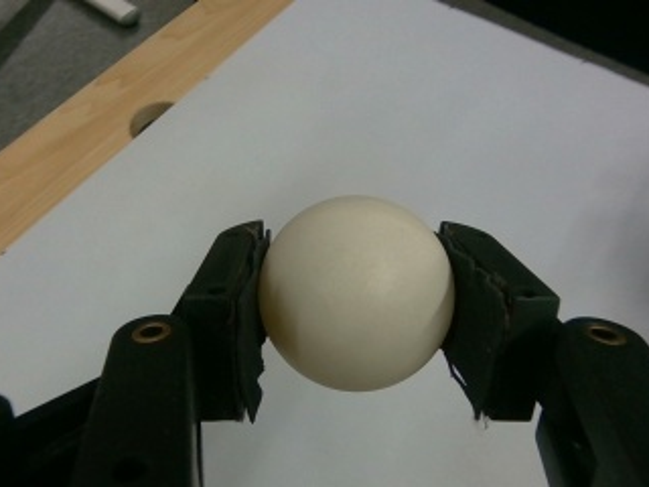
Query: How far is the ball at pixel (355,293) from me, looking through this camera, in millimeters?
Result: 73 millimeters.
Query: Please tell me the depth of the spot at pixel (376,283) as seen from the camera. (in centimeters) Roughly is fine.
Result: 7 centimeters.
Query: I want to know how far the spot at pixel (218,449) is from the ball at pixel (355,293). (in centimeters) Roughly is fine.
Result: 20 centimeters.
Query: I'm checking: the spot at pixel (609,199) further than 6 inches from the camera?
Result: Yep.
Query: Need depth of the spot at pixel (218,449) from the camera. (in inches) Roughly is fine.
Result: 9 inches.
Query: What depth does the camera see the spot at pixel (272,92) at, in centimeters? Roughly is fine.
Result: 36 centimeters.
